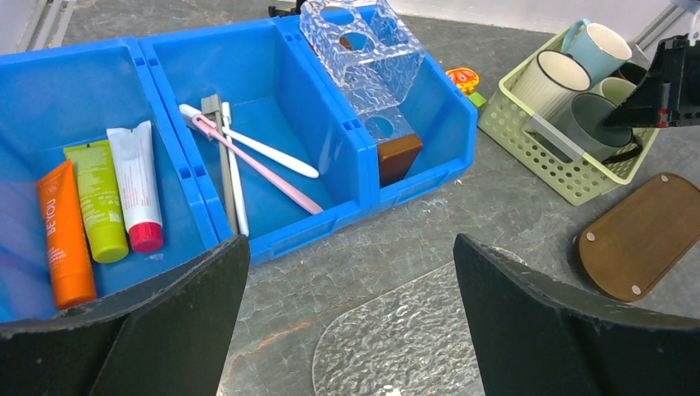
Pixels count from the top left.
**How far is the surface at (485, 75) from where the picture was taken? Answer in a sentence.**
The estimated depth of the surface at (485, 75) from the camera is 24.7 inches.

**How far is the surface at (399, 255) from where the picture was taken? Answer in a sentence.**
The estimated depth of the surface at (399, 255) from the camera is 16.4 inches.

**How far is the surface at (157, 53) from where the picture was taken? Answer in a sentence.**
The estimated depth of the surface at (157, 53) from the camera is 14.0 inches.

